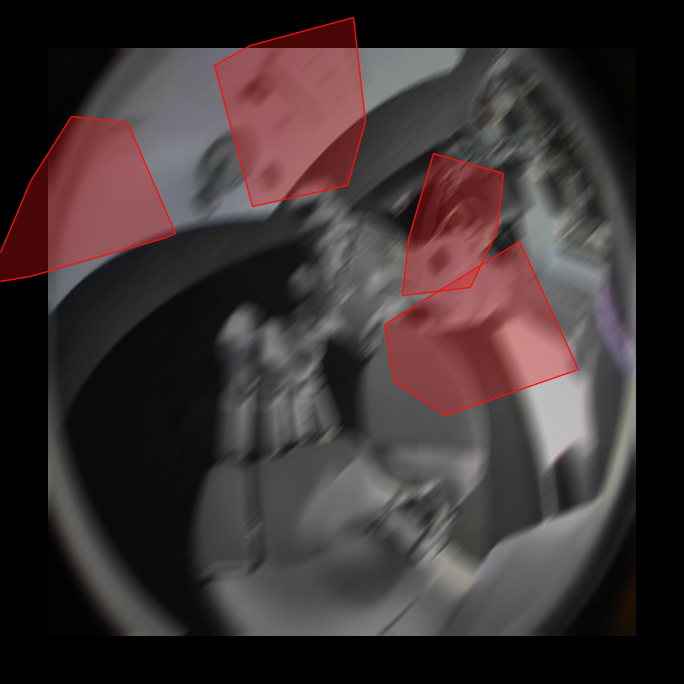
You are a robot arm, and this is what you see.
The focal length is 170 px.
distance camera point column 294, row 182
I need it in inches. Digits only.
9
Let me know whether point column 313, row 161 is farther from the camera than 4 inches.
Yes.
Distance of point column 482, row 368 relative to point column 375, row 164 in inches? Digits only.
80
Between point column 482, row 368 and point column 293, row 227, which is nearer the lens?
point column 293, row 227
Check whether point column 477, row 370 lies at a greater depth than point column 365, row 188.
Yes.
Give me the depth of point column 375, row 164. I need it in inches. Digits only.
13
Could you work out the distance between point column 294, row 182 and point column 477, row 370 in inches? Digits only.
86
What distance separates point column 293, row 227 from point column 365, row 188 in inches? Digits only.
11
